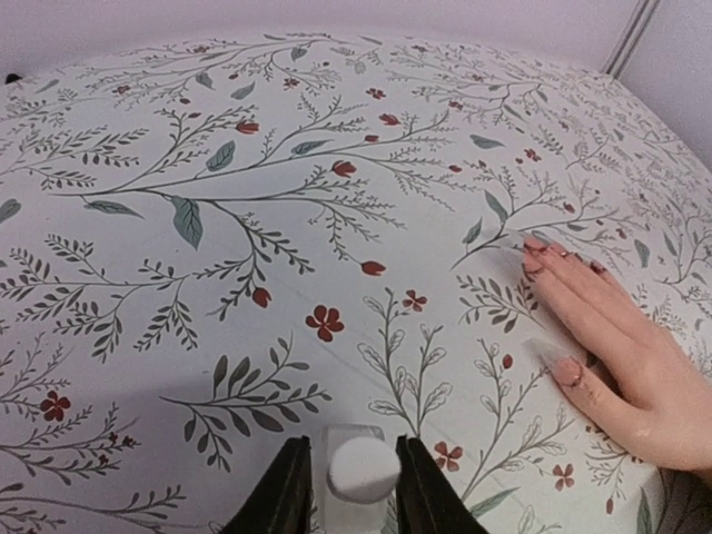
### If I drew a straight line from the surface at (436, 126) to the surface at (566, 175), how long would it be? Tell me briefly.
About 12.1 cm, straight-line.

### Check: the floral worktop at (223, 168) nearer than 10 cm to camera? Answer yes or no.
no

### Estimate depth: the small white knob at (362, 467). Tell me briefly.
7.6 cm, roughly.

